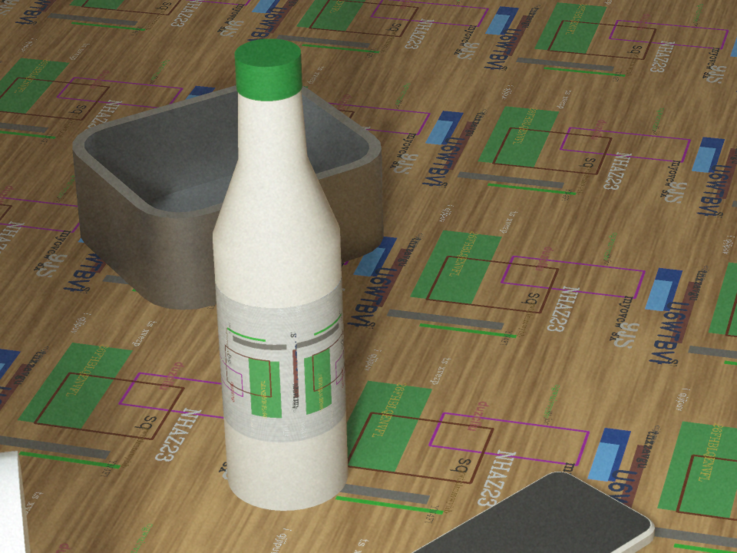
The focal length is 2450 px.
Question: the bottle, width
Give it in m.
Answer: ~0.06 m

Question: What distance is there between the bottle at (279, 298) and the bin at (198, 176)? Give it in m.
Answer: ~0.36 m

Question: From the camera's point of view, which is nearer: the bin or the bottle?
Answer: The bottle

